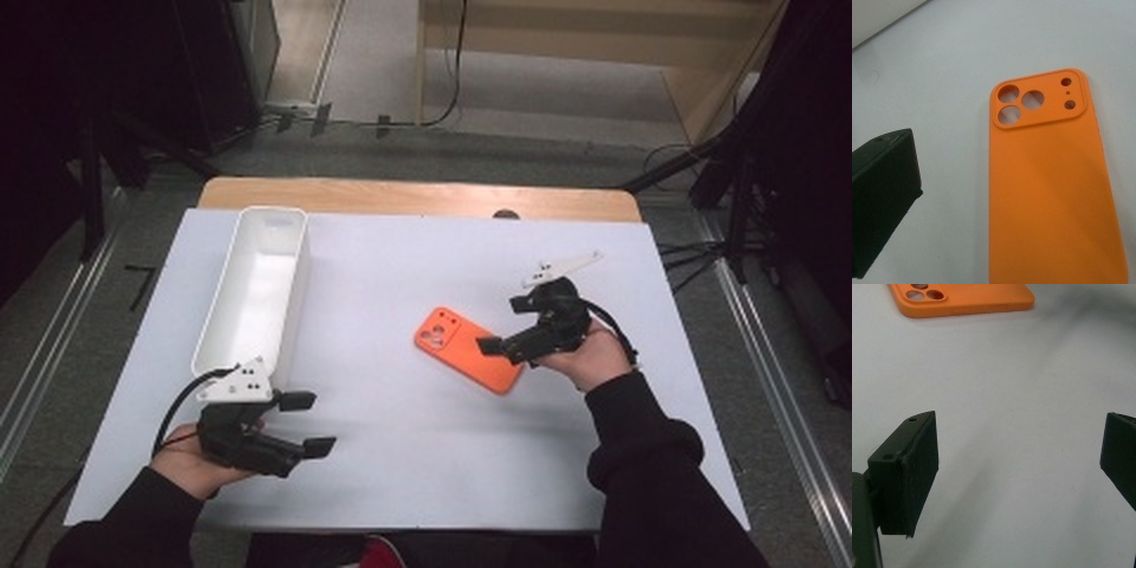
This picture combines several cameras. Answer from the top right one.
distance from camera to the case located at x=1051, y=190 = 6.0 inches
the spot at x=921, y=148 distance from lens = 8.4 inches
the spot at x=908, y=62-the spot at x=992, y=89 closer to camera = the spot at x=992, y=89
3D dist the spot at x=1053, y=216 to the case located at x=1051, y=190 = 0.6 inches
the spot at x=966, y=235 to the spot at x=1024, y=192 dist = 1.9 inches
further back: the spot at x=935, y=265 or the spot at x=1053, y=216 = the spot at x=935, y=265
the spot at x=1024, y=192 depth estimate = 6.2 inches
